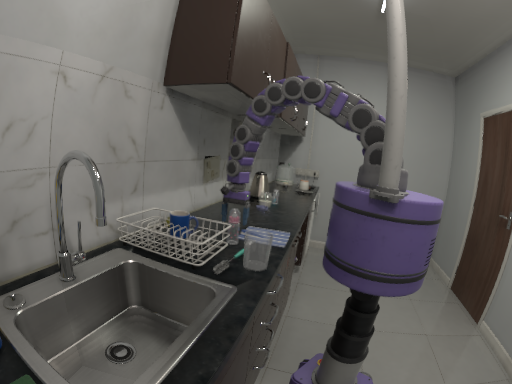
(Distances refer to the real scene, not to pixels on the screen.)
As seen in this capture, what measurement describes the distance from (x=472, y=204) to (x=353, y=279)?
2607 millimetres

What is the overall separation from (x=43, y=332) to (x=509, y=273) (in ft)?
9.069

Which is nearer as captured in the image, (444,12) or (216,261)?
(216,261)

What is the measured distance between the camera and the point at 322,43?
275.1 centimetres

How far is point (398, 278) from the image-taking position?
56.0 cm

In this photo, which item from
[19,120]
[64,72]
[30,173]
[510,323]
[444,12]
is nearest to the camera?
[19,120]

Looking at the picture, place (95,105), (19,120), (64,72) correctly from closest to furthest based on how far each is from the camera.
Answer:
1. (19,120)
2. (64,72)
3. (95,105)

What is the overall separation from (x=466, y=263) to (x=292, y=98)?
271.3cm

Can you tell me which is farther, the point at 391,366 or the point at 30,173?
the point at 391,366

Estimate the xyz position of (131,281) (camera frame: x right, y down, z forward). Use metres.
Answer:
(-0.417, 0.300, 0.756)

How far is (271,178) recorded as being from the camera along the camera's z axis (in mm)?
3283

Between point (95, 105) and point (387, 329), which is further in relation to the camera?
point (387, 329)

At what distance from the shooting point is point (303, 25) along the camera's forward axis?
236.0 cm

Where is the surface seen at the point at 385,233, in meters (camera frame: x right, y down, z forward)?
(0.312, 0.100, 0.560)

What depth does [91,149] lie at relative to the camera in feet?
2.372

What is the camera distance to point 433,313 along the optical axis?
183.6 centimetres

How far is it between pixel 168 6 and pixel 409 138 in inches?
125.36

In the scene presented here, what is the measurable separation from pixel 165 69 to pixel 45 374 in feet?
3.733

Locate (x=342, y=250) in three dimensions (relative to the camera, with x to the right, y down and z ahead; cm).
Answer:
(23.0, 15.6, 64.7)

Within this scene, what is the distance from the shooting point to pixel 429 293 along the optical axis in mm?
2214

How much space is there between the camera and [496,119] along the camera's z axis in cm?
169.3

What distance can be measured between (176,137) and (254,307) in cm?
89.8

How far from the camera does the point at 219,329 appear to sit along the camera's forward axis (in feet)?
1.664
